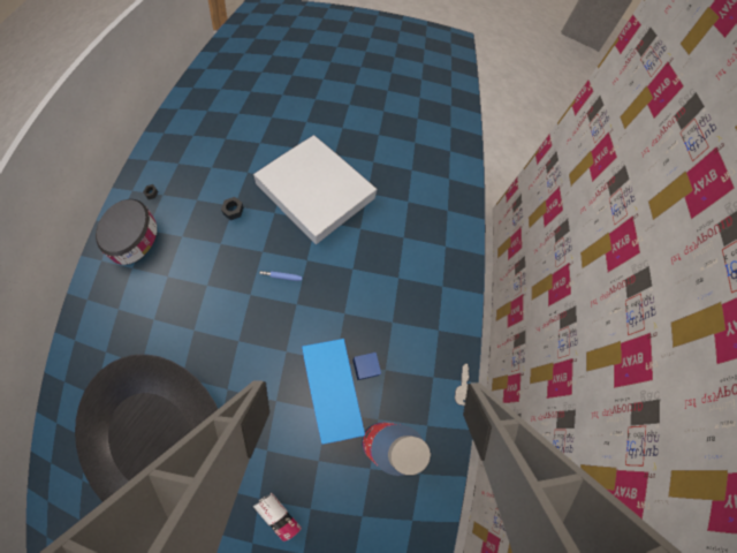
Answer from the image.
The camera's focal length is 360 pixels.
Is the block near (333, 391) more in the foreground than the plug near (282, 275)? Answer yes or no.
yes
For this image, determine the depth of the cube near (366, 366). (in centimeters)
Its depth is about 37.8 centimeters.
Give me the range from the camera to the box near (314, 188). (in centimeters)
Looks like 45.2 centimeters.
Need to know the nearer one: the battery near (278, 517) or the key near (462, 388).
The battery is nearer.
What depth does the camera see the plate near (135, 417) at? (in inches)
Roughly 13.3 inches from the viewpoint.
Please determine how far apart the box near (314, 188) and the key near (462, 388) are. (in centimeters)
Just about 30.8 centimeters.
